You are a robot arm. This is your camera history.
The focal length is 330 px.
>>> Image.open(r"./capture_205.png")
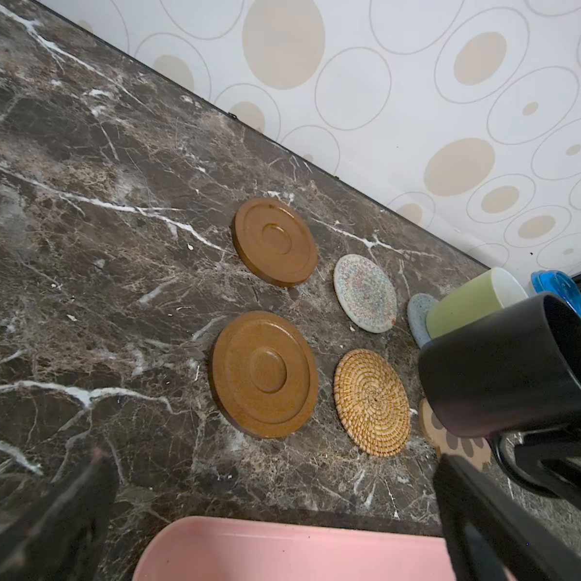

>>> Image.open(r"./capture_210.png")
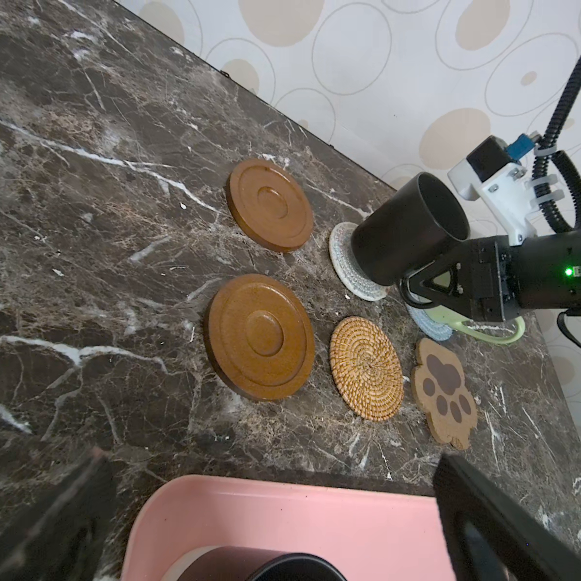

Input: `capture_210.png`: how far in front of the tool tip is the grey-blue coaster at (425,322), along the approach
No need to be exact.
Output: 315 millimeters
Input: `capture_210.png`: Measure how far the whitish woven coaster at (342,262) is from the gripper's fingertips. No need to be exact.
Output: 320 millimeters
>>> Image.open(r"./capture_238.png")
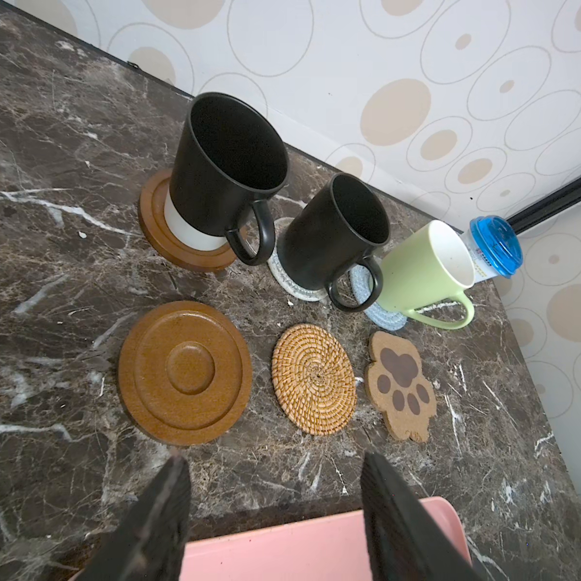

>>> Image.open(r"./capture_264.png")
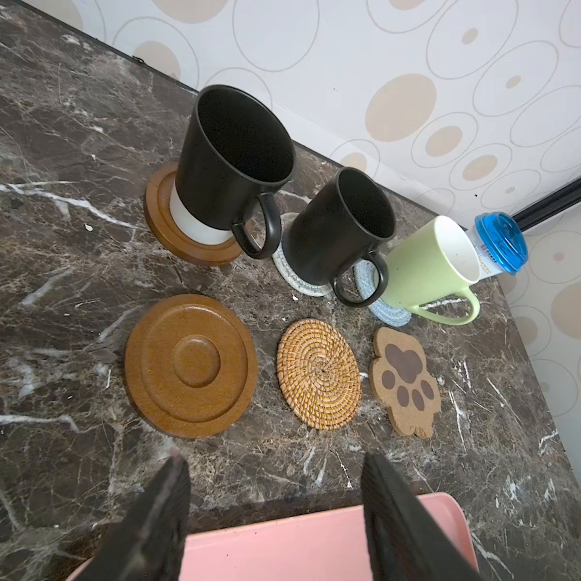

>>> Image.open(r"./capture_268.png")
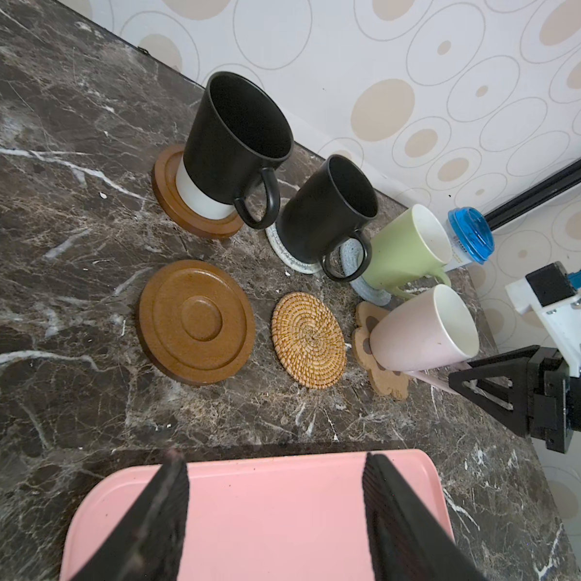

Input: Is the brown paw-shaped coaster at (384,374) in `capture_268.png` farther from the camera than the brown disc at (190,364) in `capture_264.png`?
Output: yes
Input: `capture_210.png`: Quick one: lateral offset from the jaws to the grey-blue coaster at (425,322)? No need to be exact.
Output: right by 210 millimeters
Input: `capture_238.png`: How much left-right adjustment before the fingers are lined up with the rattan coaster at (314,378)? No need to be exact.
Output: right by 43 millimeters
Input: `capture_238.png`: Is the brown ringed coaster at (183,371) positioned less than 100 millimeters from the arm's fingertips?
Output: no
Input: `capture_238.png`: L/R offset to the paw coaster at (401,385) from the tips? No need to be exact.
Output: right by 156 millimeters
